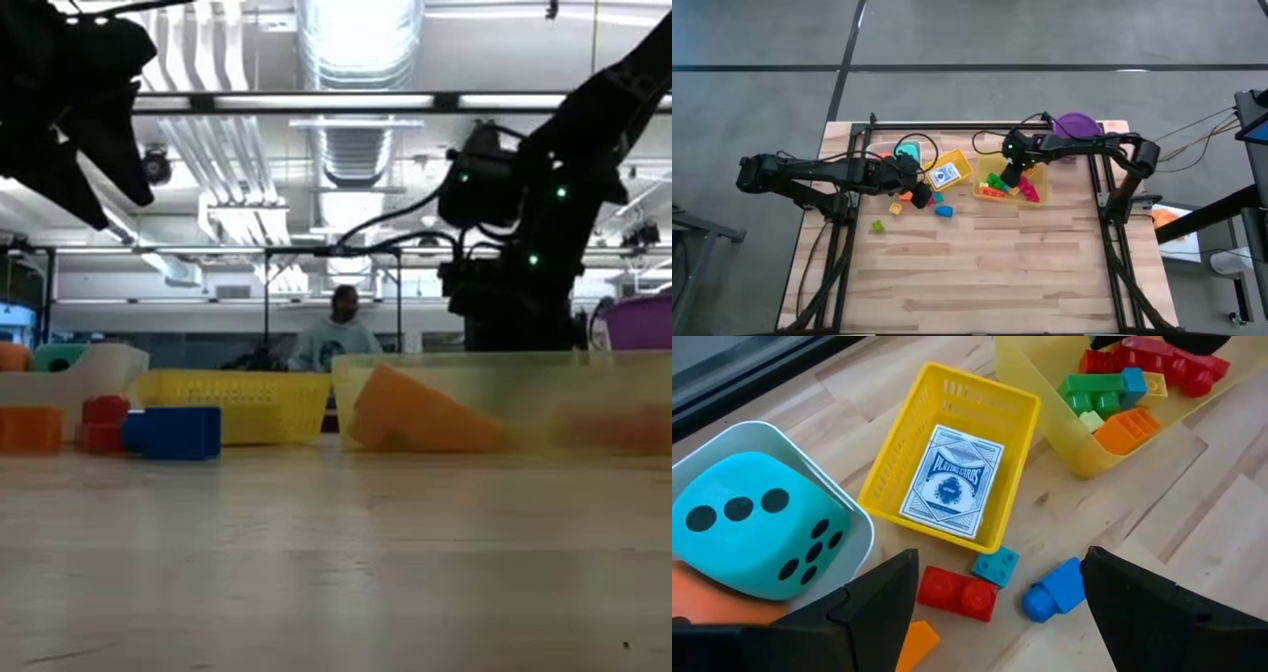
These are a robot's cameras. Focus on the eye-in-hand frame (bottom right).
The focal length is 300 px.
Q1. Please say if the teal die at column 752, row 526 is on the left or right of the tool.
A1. left

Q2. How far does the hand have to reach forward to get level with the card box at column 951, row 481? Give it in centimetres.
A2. 15.2 centimetres

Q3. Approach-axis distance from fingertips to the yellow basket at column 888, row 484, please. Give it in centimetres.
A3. 15.2 centimetres

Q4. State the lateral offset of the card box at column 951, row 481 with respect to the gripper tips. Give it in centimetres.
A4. left: 2.9 centimetres

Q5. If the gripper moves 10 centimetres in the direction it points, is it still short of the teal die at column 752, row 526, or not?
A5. nope

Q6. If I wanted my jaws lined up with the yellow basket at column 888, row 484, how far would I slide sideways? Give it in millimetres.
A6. left: 83 millimetres

